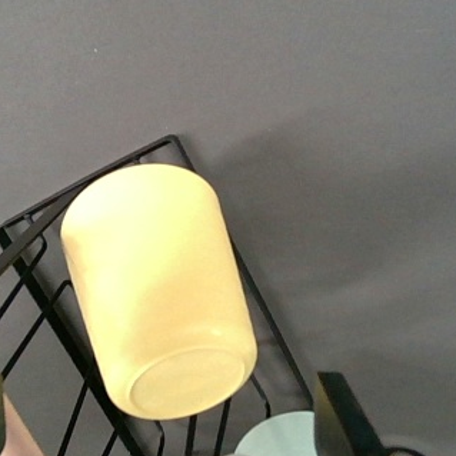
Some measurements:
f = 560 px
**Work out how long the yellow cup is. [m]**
About 0.099m.

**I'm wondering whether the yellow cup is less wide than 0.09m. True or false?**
true

